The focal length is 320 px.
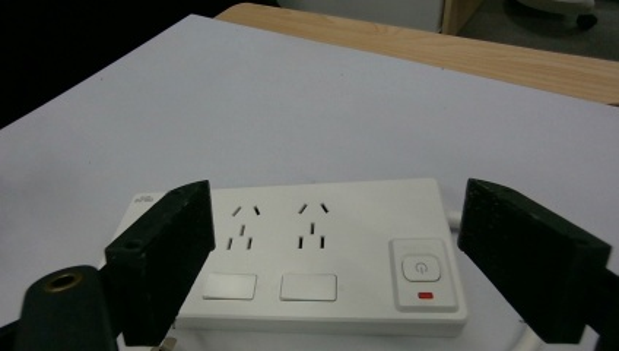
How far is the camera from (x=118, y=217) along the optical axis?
254mm

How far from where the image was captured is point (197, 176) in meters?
0.268

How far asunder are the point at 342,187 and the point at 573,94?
0.242 m

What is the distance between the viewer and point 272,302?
0.539 feet

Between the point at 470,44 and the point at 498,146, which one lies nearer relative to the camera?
the point at 498,146

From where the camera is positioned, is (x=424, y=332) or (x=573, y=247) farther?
(x=424, y=332)

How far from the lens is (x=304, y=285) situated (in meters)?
0.167

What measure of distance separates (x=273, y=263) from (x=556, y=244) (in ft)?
0.445

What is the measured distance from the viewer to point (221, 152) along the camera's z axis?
0.282 m

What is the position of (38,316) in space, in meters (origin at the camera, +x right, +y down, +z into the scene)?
(-0.044, 0.023, 0.051)

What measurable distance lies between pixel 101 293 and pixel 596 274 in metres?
0.099

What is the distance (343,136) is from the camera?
0.878 feet

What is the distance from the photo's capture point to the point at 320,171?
24.7 centimetres

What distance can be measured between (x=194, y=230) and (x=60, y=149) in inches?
13.07

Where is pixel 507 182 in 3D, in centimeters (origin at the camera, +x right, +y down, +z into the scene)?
(13.4, 0.5, 21.3)

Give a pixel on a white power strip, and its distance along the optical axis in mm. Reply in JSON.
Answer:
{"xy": [307, 256], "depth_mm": 177}

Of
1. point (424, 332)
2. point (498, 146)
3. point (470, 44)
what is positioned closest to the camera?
point (424, 332)

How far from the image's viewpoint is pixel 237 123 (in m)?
0.304
